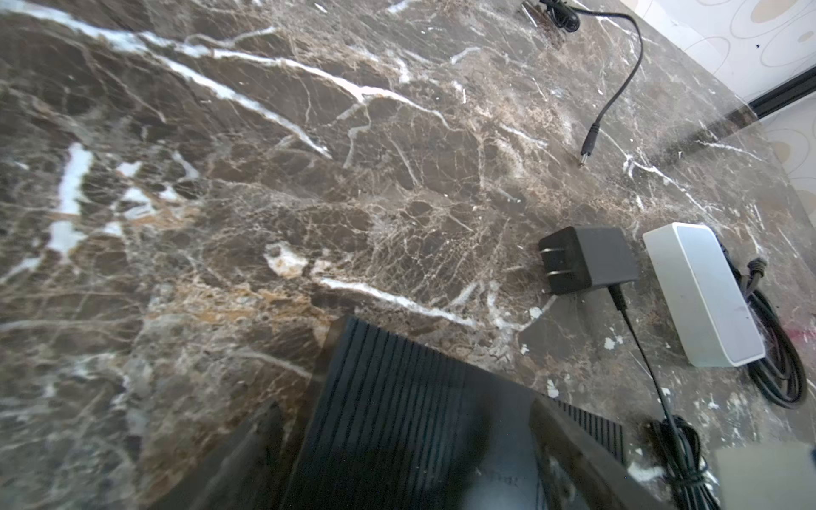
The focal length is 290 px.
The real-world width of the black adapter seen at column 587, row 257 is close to 3.4 centimetres.
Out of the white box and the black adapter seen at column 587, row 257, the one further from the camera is the white box.
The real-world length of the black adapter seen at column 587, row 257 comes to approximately 5.5 centimetres.
